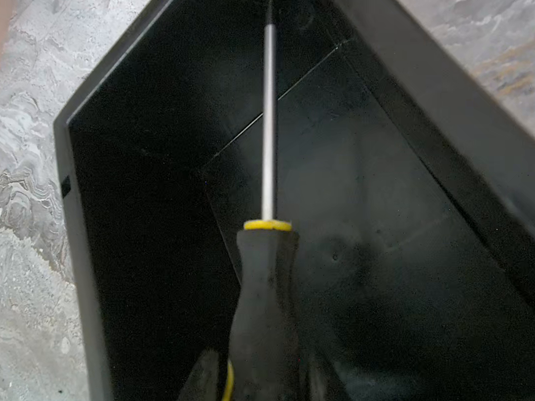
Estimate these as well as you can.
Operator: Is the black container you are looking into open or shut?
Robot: open
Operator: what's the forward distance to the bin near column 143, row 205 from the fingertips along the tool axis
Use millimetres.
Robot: 57 mm
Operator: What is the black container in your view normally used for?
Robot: holding or storing things
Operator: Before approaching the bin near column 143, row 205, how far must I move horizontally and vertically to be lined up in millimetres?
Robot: left 47 mm; up 16 mm
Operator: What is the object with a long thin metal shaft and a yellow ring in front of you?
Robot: a screwdriver
